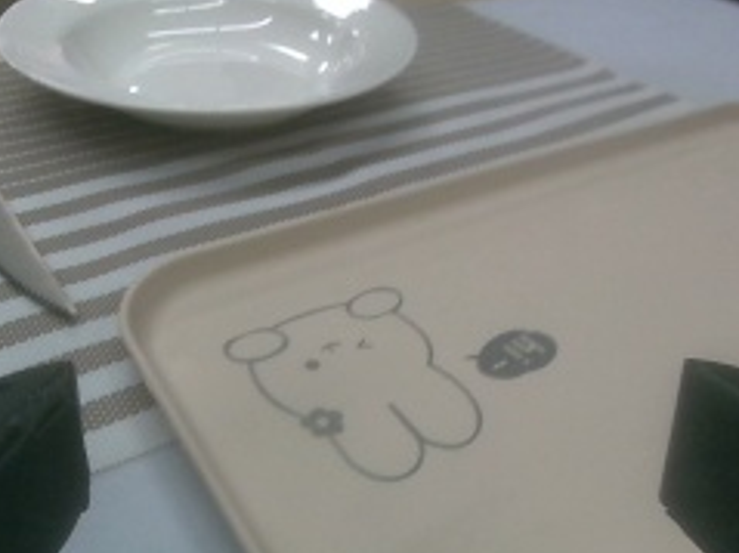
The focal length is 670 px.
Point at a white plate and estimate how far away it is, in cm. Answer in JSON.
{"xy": [193, 50], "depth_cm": 38.2}
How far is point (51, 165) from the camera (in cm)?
29.8
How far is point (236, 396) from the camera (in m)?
0.202
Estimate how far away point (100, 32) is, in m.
0.363
